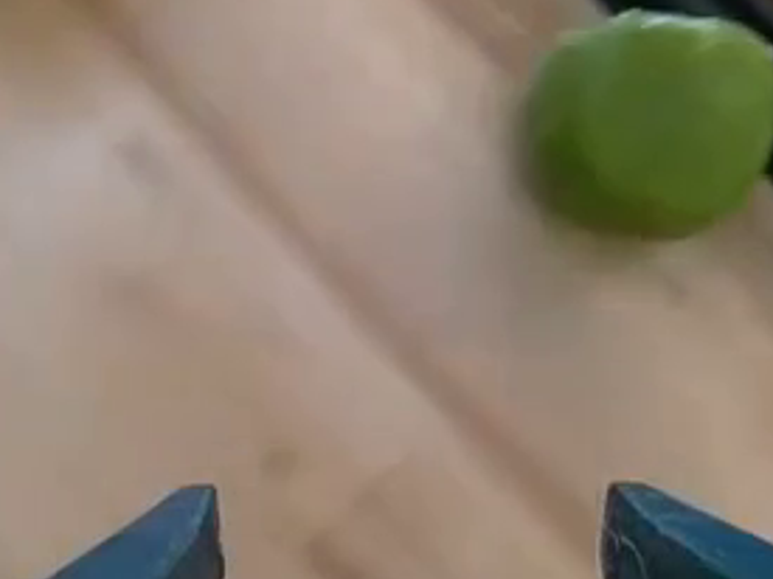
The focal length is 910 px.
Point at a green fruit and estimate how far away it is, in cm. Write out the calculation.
Pixel: (659, 88)
Edges: (638, 235), (666, 14)
Span in pixels = √((666 − 638)² + (235 − 14)²) = 223 px
Physical span ≈ 4.5 cm
Depth = focal length × physical span ÷ span in pixels = 910 × 4.5 ÷ 223 = 18.4 cm
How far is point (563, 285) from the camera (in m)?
0.21
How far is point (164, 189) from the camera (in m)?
0.20
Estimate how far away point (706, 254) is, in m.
0.21
